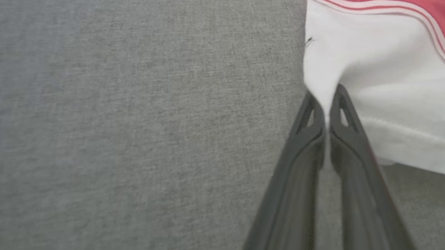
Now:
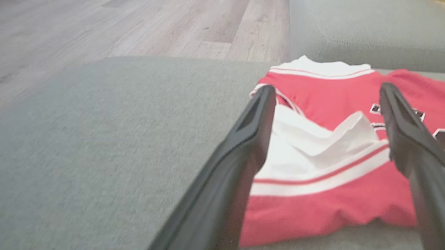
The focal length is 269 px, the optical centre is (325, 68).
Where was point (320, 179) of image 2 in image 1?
moved
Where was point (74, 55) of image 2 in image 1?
out of view
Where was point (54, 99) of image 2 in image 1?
out of view
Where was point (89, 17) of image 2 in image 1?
out of view
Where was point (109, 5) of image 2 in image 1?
out of view
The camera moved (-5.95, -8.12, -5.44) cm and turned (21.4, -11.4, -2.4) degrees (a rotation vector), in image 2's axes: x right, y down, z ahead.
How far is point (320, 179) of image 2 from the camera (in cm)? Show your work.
In image 1: it moved, so can't triangulate
Depth by eye ≈ 21.4 cm
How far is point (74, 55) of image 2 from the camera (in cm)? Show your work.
In image 1: out of view, so can't triangulate
Depth by eye ≈ 96.6 cm
